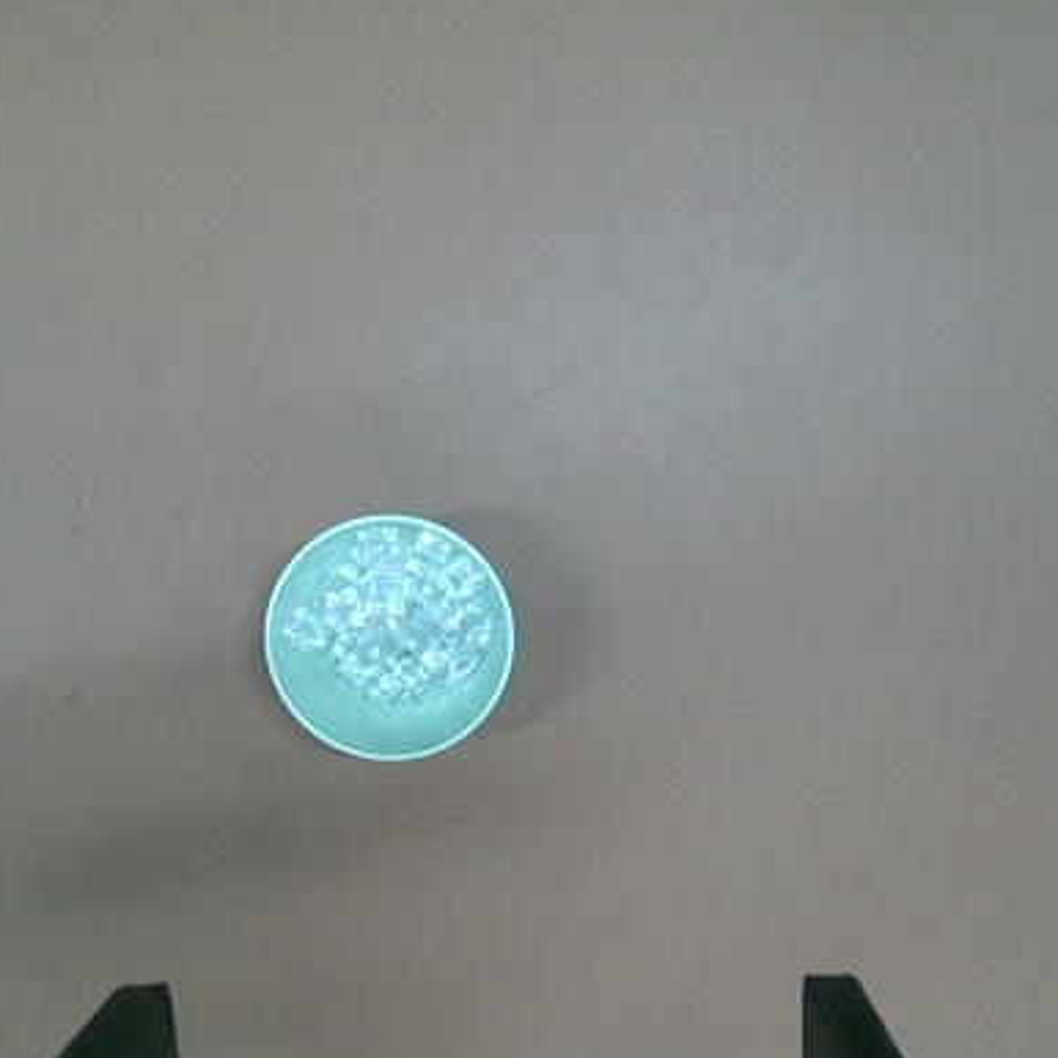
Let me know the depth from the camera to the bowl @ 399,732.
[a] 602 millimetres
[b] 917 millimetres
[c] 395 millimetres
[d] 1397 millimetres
a

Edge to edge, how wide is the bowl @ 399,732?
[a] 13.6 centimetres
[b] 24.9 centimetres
a

